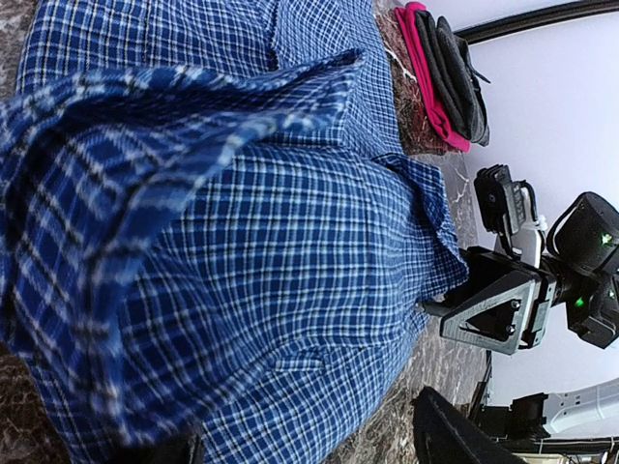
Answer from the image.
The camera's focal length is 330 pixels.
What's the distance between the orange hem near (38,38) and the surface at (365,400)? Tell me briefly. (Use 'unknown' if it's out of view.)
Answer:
unknown
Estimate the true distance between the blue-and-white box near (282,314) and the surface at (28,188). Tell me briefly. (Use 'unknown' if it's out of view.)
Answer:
unknown
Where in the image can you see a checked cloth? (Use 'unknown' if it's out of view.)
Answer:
(243,243)
